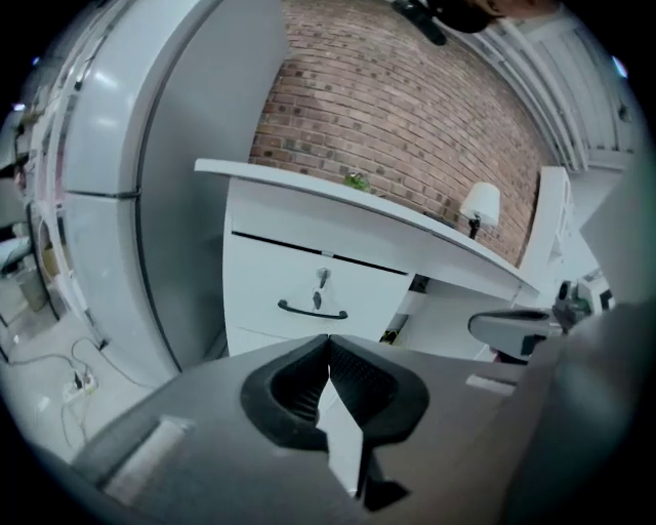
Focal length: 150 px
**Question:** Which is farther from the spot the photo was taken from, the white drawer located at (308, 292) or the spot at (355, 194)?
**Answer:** the white drawer located at (308, 292)

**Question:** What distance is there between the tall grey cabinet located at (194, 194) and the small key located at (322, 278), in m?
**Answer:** approx. 0.42 meters

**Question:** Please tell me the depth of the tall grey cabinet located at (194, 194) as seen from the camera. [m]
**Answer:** approx. 0.32 meters

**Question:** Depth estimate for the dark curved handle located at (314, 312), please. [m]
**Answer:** approx. 0.26 meters

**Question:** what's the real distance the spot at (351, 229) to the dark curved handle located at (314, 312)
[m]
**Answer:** approx. 0.15 meters

